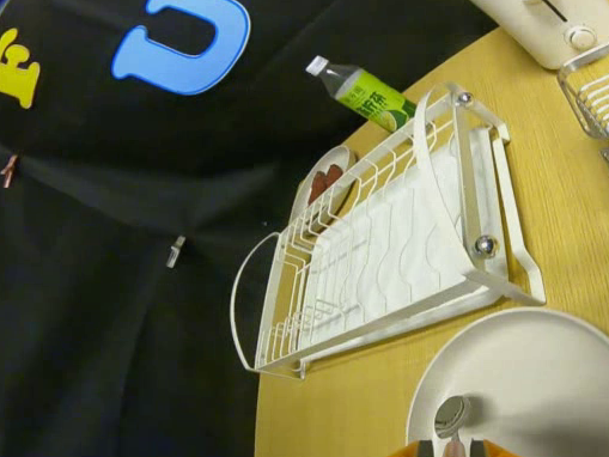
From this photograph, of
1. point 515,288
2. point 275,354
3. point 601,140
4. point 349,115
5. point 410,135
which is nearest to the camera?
point 601,140

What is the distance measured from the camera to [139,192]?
45.89 inches

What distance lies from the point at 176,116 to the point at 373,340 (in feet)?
2.65

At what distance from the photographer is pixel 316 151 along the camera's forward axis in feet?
3.19

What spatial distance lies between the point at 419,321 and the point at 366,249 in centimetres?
18.4

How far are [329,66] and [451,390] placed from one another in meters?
0.48

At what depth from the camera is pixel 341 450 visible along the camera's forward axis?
0.39 meters

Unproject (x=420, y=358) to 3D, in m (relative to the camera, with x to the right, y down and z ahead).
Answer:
(0.106, 0.141, 0.341)

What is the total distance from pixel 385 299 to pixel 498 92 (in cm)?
33.4

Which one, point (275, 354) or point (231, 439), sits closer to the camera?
point (275, 354)

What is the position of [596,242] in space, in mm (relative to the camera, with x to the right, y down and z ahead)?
(205, 5, 224)

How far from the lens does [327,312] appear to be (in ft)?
1.74

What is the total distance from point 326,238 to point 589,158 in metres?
0.43

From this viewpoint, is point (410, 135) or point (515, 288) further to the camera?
point (410, 135)

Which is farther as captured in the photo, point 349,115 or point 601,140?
point 349,115

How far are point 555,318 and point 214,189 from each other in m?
1.05

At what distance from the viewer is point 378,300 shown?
0.43m

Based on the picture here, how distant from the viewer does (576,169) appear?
272 mm

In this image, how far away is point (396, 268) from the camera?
42.8cm

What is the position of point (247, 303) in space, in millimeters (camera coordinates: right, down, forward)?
(-177, 240, 1137)

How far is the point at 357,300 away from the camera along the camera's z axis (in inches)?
18.65

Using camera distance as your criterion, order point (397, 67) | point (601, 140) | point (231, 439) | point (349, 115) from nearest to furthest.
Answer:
point (601, 140) < point (397, 67) < point (349, 115) < point (231, 439)

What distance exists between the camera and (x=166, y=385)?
99.3 centimetres
